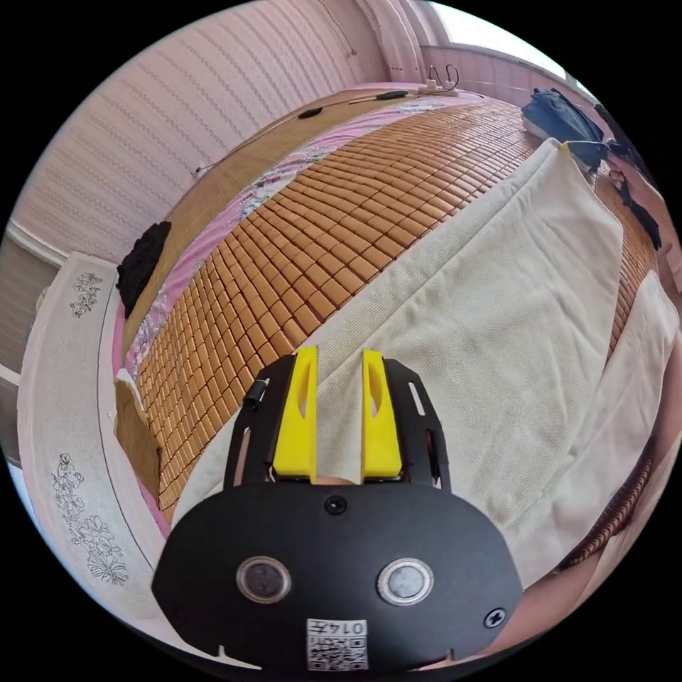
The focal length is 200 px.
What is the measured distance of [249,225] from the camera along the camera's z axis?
1.223 feet

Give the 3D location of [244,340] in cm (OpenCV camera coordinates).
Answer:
(-15.3, -1.1, 28.6)

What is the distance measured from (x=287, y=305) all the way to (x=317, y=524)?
0.268 m

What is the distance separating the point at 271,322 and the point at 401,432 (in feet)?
0.820

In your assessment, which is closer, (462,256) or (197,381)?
(462,256)

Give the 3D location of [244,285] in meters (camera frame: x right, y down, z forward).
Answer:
(-0.176, -0.111, 0.320)

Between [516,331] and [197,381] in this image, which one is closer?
[516,331]

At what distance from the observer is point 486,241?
19.8cm

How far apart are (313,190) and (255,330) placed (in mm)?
315

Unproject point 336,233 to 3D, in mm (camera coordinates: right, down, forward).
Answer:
(-12, -179, 284)

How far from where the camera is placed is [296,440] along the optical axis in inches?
2.70

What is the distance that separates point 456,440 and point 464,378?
0.061 metres

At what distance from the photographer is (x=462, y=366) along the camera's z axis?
177 mm

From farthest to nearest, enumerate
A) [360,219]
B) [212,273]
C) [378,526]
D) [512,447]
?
[212,273] → [360,219] → [512,447] → [378,526]

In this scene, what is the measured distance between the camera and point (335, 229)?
0.939ft

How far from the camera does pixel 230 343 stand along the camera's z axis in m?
0.296

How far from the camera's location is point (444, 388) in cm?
17.8

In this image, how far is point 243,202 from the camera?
43.0 centimetres

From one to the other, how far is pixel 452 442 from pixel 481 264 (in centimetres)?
20.4

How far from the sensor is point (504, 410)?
0.494 ft

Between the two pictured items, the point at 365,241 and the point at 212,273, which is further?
the point at 212,273

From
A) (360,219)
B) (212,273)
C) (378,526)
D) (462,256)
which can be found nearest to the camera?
(378,526)

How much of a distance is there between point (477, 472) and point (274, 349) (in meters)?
0.278
